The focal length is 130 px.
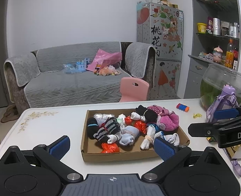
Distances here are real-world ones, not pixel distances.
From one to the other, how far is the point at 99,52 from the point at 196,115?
4.513ft

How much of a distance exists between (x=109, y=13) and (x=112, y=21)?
127 millimetres

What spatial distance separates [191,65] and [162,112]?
4.090 ft

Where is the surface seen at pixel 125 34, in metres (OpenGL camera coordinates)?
(0.085, 0.918, -1.730)

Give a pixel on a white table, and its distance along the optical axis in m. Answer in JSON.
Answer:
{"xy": [47, 129], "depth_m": 0.451}

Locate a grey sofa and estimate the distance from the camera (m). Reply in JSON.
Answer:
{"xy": [71, 80], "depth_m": 1.252}

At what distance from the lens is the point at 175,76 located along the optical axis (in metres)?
1.61

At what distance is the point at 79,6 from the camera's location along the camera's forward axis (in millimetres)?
1423

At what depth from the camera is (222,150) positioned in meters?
0.35

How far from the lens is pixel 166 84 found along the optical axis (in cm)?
162.7

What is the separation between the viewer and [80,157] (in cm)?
34.7

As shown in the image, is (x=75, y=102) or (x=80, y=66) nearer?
(x=75, y=102)

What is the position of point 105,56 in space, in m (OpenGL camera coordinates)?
(-0.185, 0.520, -1.573)

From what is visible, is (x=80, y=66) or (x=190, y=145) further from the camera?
(x=80, y=66)

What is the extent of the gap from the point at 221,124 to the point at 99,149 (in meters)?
0.34

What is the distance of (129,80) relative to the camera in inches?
43.07

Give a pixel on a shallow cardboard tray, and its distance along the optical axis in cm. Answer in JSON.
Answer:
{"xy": [85, 143], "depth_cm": 35.9}

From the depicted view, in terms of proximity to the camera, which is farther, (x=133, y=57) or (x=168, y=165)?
(x=133, y=57)

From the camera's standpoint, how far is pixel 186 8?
121.1cm

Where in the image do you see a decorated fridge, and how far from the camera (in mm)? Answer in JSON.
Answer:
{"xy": [162, 33], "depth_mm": 1347}

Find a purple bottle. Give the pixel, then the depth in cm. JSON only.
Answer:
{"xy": [225, 103], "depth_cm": 39.0}

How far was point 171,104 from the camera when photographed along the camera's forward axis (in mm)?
676

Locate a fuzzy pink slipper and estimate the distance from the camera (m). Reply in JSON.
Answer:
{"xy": [169, 122], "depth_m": 0.404}
